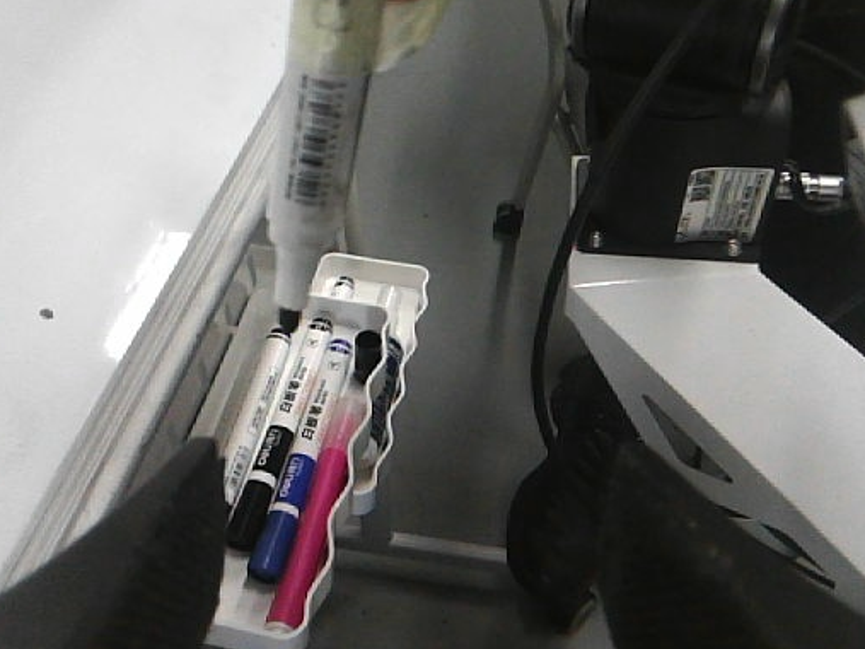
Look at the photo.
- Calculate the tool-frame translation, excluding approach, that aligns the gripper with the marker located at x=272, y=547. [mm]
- left 63 mm / down 191 mm
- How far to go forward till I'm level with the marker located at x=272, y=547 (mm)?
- approximately 226 mm
